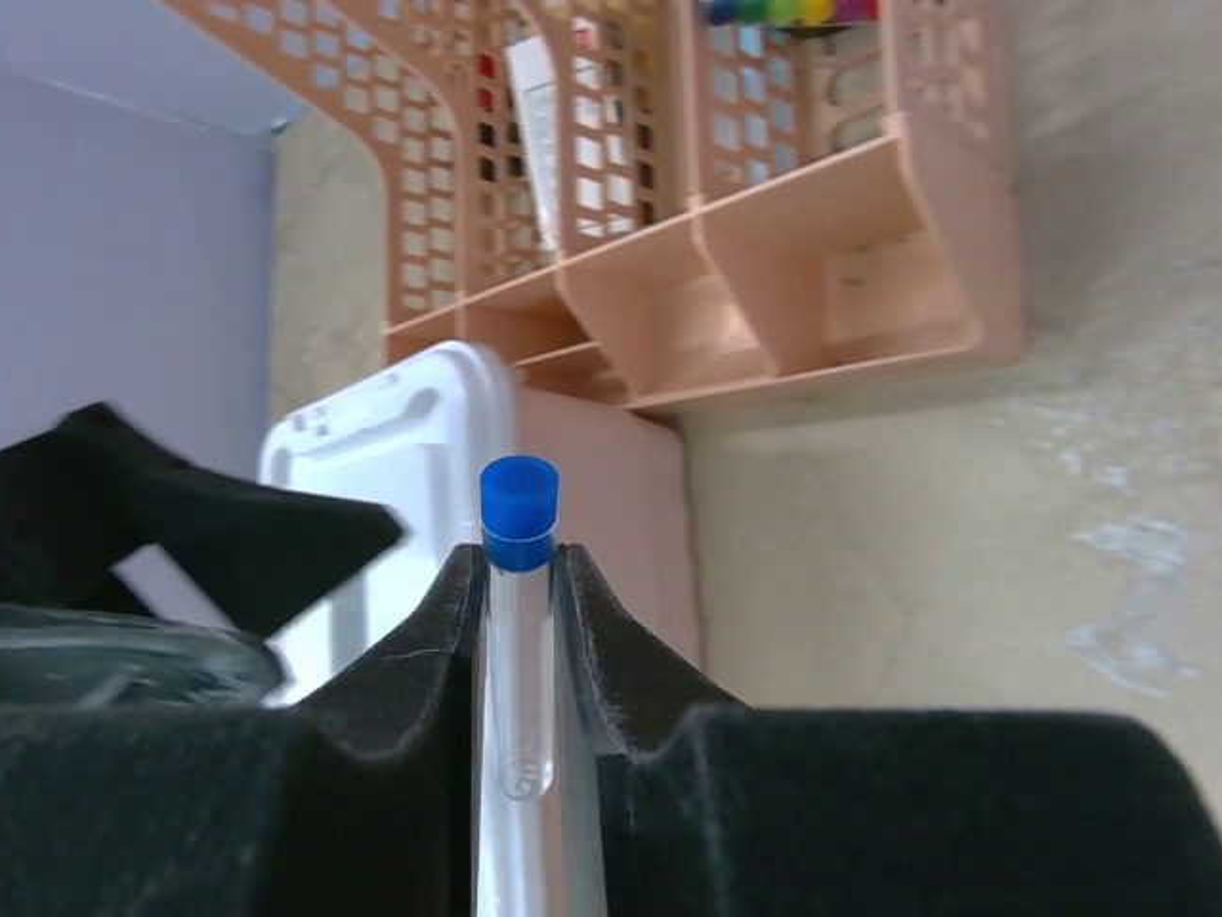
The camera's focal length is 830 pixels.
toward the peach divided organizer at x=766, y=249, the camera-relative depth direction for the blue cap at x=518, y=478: farther
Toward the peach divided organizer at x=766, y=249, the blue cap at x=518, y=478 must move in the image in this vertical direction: up.
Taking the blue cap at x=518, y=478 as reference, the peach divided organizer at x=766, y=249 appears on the right side in the photo.
